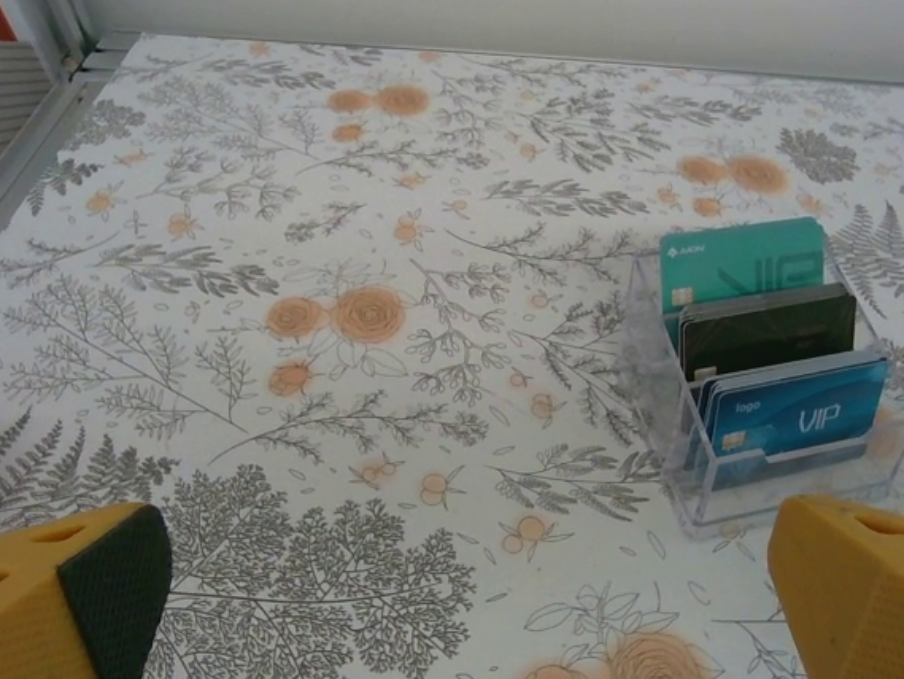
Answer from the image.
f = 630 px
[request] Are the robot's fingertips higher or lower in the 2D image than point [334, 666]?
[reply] higher
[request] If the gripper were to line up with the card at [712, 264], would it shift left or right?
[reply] right
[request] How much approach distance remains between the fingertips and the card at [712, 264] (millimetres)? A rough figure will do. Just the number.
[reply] 207
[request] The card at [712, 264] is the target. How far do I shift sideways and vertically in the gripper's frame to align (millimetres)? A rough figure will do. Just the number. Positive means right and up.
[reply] [119, -41]
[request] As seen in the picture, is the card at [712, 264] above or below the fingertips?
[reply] above
